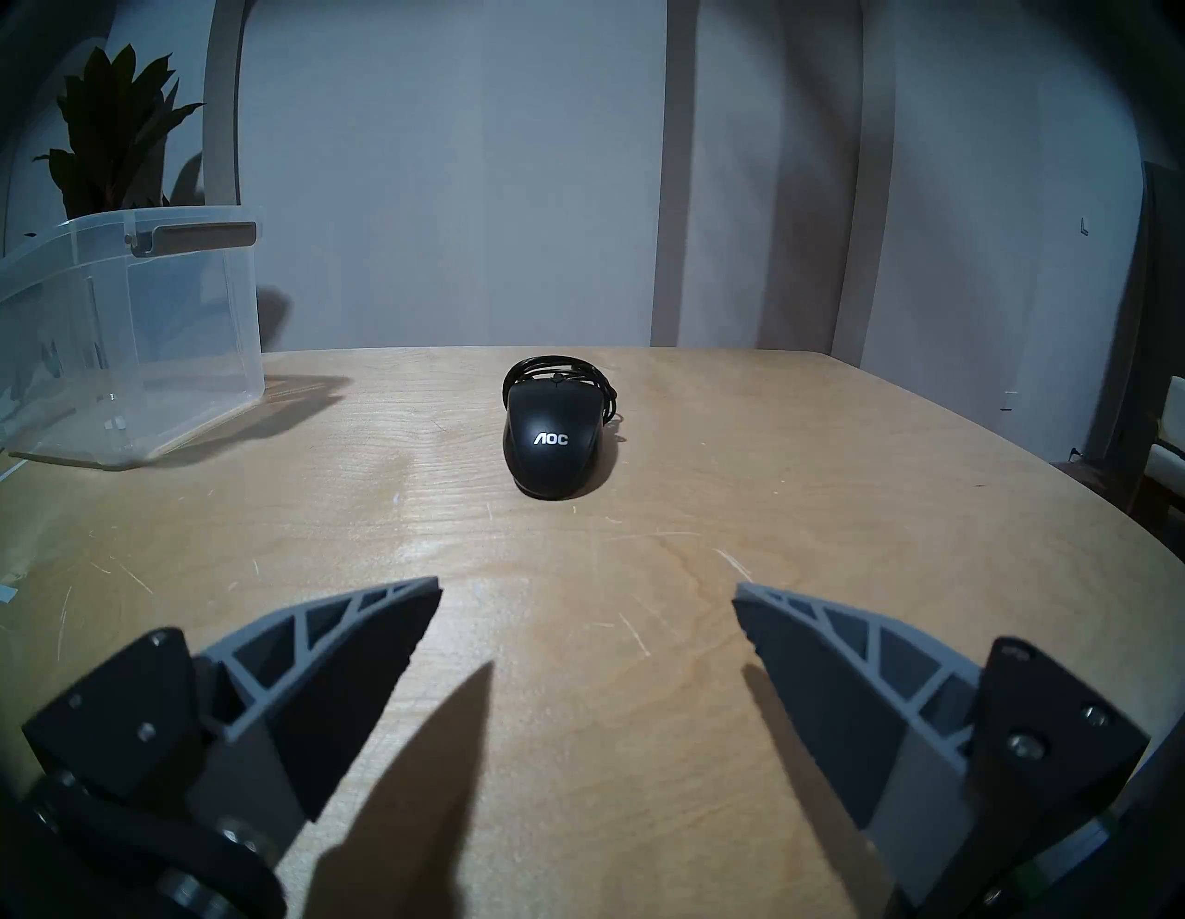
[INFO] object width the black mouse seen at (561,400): 5 cm
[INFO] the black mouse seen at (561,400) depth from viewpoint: 25 cm
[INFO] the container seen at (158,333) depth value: 25 cm
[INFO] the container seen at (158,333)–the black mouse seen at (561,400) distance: 28 cm
